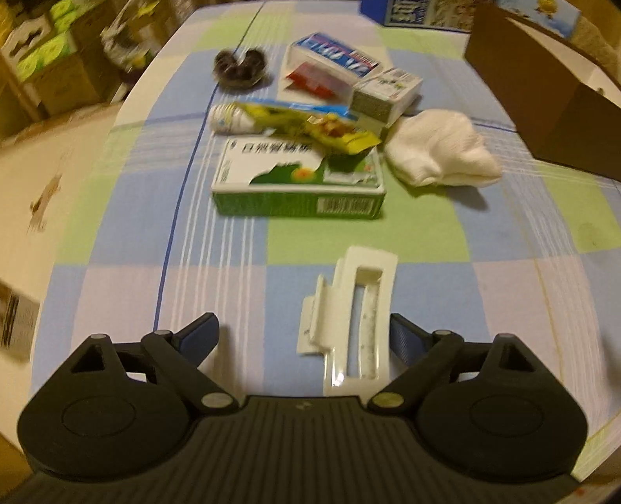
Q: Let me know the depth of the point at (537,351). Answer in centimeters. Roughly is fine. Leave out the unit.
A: 16
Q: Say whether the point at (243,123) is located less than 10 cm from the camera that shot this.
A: no
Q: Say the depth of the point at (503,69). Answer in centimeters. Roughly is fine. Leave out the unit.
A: 27
